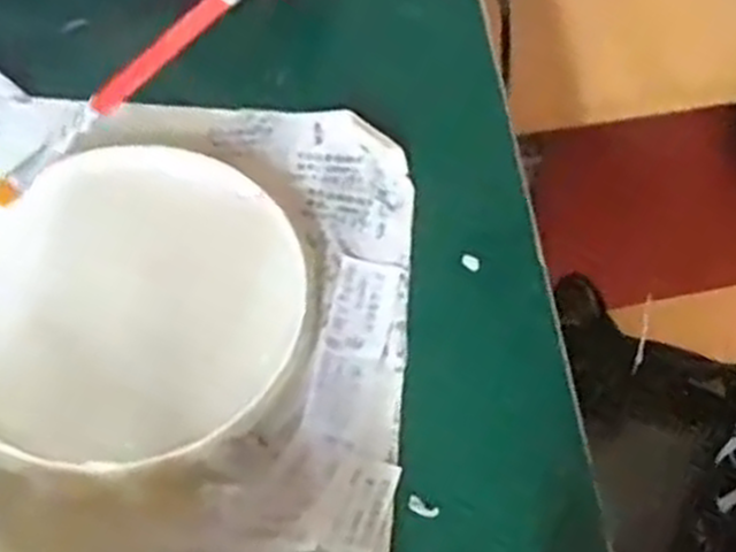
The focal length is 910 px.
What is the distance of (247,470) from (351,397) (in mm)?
42

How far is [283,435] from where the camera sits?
307mm

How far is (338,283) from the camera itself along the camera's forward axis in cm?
33.0

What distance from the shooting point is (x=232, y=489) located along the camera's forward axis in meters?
0.298

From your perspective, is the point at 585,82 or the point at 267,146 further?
the point at 585,82

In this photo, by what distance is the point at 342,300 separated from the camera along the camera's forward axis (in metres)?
0.327

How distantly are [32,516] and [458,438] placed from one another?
13.8 centimetres

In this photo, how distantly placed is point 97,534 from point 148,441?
0.035 m

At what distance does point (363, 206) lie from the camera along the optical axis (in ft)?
1.147

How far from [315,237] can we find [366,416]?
74mm

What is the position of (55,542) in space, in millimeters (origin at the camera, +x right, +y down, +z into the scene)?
(-97, 84, 292)

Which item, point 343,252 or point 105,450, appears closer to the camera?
point 105,450

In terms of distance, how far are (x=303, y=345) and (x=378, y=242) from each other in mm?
54

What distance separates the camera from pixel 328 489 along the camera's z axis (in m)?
0.295

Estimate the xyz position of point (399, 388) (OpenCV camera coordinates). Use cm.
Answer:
(1.1, 3.9, 31.0)

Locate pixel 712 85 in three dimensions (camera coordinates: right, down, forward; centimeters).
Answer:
(33.2, -18.2, 88.0)

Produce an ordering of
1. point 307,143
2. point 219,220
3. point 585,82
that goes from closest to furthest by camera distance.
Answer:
point 219,220 → point 307,143 → point 585,82

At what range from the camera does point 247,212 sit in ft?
1.083

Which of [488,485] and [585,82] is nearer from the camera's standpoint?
[488,485]

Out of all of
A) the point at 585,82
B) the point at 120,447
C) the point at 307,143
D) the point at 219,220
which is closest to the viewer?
the point at 120,447

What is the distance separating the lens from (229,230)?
1.083 feet

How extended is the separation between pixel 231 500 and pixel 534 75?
0.699 metres

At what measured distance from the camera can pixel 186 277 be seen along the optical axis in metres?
0.326
